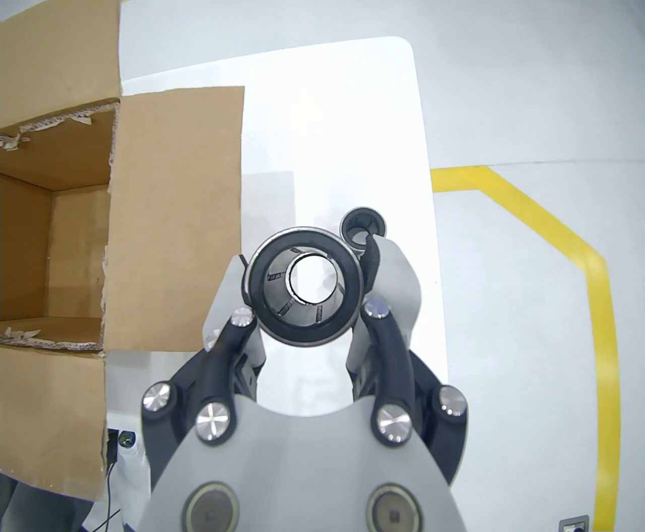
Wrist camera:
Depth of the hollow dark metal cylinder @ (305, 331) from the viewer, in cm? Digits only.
10.0
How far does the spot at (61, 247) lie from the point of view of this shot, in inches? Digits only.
14.9
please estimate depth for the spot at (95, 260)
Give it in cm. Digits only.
36.8
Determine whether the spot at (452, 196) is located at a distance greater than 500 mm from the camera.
yep
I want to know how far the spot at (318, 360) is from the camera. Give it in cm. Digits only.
32.6
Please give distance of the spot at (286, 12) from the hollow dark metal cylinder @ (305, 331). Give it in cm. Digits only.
170.3
